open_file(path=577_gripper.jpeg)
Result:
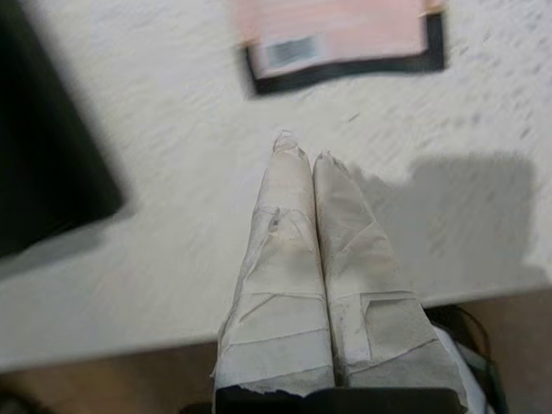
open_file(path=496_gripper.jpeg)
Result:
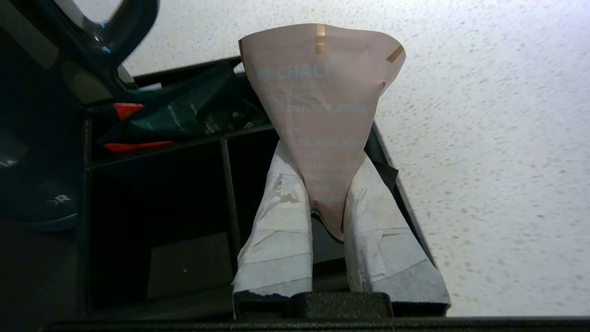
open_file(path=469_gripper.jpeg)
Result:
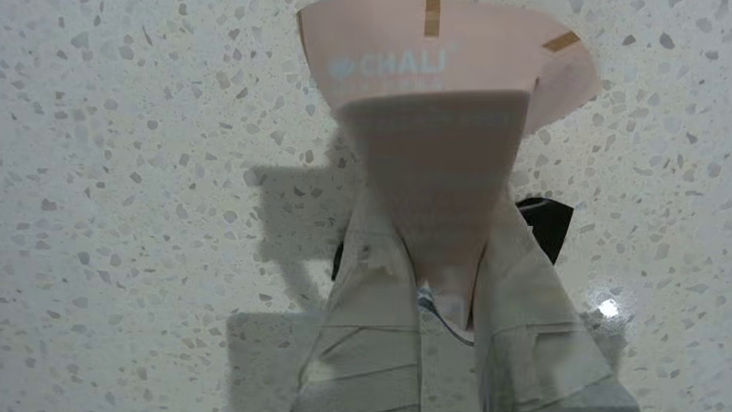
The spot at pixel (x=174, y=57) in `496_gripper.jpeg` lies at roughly 12.3 inches from the camera.
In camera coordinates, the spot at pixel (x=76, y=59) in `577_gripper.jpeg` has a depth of 8.5 inches.
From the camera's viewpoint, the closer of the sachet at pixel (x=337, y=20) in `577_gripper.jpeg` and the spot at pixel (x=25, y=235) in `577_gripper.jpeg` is the sachet at pixel (x=337, y=20) in `577_gripper.jpeg`.
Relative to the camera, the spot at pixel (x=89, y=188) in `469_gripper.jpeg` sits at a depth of 5.0 inches.
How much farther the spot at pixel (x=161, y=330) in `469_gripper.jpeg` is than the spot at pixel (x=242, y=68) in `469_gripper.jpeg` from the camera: 1.1 inches.
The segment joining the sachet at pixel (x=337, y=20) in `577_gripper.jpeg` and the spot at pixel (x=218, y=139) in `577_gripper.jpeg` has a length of 2.9 inches.
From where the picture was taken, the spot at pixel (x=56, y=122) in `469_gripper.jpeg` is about 4.8 inches away.
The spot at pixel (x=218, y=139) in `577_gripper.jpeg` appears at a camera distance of 8.3 inches.
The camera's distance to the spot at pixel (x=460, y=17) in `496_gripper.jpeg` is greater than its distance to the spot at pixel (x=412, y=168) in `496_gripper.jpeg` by 3.4 inches.
